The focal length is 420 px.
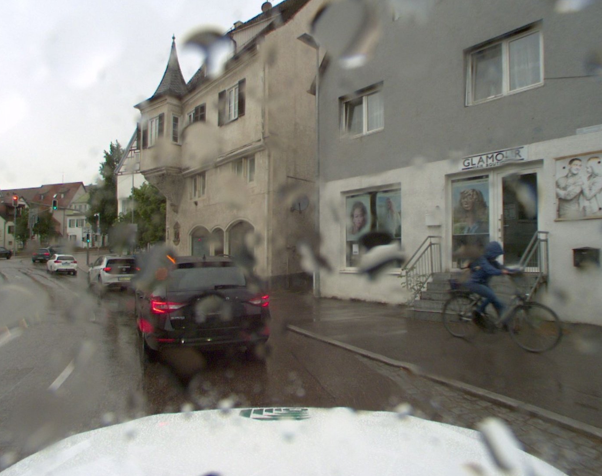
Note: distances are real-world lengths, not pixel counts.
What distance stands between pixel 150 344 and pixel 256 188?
12.0 m

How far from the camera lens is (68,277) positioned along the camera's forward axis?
28724 millimetres

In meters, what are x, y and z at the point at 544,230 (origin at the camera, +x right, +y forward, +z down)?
(4.83, 8.94, -0.14)

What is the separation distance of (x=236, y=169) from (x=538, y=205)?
39.0 ft

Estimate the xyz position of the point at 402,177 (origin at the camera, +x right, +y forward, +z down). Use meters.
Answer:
(2.63, 11.55, -1.59)

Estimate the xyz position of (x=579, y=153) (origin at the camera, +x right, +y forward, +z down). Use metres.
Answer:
(5.34, 8.72, -1.62)

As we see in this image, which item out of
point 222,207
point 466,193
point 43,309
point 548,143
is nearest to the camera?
point 548,143

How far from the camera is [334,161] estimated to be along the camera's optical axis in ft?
43.6

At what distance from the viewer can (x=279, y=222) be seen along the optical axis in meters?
15.9

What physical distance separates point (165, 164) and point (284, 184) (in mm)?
7433

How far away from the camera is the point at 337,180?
13205 mm

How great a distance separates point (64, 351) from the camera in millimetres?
6427

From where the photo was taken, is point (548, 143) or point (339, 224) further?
point (339, 224)

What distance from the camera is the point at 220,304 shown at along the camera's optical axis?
5.19 meters

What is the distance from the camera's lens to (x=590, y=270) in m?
8.55

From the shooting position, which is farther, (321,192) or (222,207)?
(222,207)

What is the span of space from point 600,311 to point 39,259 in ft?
147

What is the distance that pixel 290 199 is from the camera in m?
16.4

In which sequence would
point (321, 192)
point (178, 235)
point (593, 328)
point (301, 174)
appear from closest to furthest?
point (593, 328) → point (321, 192) → point (301, 174) → point (178, 235)

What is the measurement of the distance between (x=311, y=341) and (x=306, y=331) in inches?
25.7

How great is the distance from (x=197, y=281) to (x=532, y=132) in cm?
788

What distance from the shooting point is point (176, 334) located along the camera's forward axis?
496 cm

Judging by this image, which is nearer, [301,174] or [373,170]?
[373,170]
